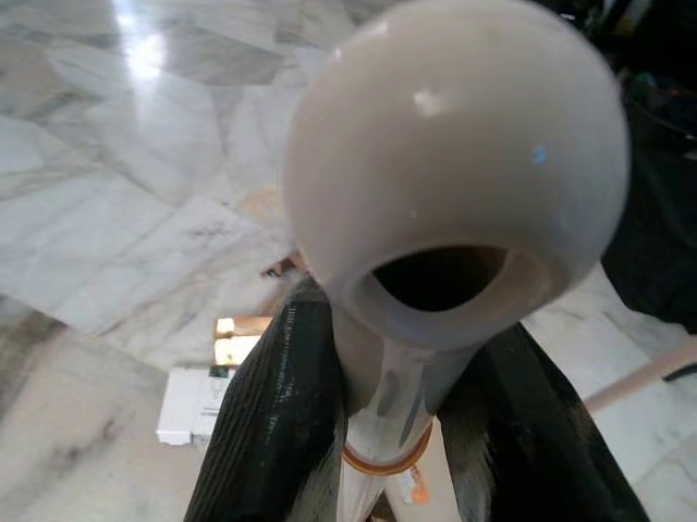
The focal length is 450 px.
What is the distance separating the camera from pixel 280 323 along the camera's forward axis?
0.072 m

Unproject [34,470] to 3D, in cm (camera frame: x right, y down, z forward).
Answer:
(-48.4, 32.5, 67.8)

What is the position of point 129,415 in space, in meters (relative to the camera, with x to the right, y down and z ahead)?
(-0.374, 0.267, 0.745)

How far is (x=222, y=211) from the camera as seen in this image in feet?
3.410

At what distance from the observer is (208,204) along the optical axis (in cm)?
104.3

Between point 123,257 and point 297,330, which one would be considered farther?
point 123,257

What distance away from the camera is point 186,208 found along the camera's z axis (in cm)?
102.4

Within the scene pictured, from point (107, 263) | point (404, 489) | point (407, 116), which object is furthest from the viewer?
point (107, 263)

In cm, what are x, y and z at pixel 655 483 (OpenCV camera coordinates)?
(57.9, 43.0, 84.2)

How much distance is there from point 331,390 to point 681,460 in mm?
1114

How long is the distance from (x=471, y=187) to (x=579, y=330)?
1114 mm

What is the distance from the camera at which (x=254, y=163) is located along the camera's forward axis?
1.152 meters

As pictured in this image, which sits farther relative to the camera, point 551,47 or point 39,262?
point 39,262

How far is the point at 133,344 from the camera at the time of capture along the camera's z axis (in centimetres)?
82.0

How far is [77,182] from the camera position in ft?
3.316

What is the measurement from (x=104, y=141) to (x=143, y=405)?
0.691m

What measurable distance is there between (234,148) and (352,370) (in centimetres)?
119.1

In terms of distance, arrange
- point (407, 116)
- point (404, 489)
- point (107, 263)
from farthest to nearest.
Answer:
point (107, 263), point (404, 489), point (407, 116)

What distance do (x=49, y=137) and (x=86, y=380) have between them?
0.651 m

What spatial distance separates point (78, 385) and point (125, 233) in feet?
1.100

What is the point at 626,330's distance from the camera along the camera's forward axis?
3.438 ft

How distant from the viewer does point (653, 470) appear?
855 mm

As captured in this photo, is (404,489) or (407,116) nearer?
(407,116)
